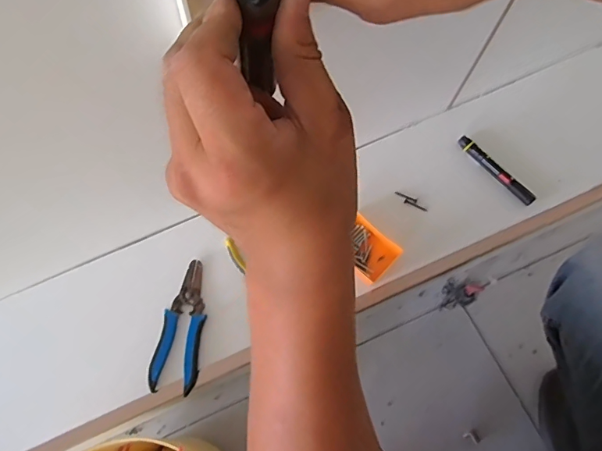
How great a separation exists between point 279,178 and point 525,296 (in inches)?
29.11

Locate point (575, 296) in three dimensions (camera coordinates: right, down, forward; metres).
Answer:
(0.283, 0.073, 0.493)

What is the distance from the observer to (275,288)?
0.765 ft

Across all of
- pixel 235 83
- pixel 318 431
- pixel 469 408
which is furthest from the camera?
pixel 469 408

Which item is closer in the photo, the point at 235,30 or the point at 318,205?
the point at 235,30

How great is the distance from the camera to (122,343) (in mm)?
697

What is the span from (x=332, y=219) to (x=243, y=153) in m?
0.063

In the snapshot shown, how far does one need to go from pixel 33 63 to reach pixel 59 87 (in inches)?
2.18

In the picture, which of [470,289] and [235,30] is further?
[470,289]

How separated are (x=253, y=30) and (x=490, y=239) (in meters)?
0.546

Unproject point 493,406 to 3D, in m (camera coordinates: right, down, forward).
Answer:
(0.305, 0.289, 0.751)

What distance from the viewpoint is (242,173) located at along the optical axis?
0.174 meters

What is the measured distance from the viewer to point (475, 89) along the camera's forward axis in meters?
0.712

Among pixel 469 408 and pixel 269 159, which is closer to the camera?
pixel 269 159

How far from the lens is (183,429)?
29.46 inches

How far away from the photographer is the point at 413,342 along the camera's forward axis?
78.6cm

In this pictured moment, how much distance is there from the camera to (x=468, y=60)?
65.5 cm

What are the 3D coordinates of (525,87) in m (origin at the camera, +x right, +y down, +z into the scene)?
(0.332, -0.206, 0.701)

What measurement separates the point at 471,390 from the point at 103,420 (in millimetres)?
567

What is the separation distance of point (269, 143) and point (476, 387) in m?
0.719

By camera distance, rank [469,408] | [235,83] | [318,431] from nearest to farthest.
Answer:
1. [235,83]
2. [318,431]
3. [469,408]

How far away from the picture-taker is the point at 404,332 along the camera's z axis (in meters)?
0.790

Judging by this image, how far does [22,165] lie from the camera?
2.561ft
